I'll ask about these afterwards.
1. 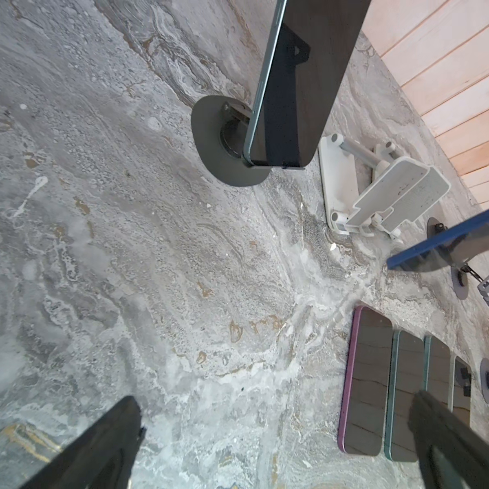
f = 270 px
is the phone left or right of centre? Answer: right
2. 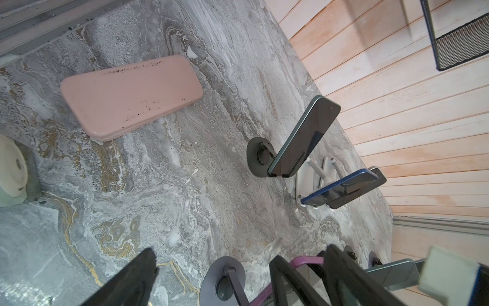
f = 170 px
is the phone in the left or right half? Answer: right
